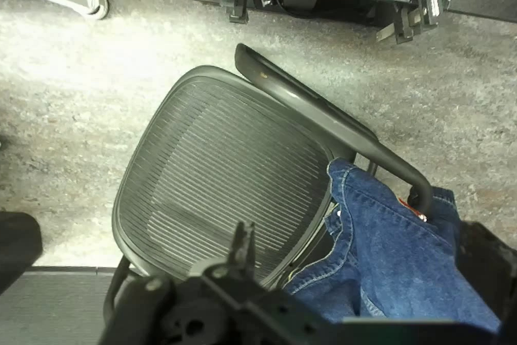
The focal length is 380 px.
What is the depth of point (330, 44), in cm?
117.1
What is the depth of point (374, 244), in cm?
50.5
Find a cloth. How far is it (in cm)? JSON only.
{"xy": [388, 275], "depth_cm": 48.3}
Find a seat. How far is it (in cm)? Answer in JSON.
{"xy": [244, 137], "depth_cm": 86.4}
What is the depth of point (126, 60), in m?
1.204
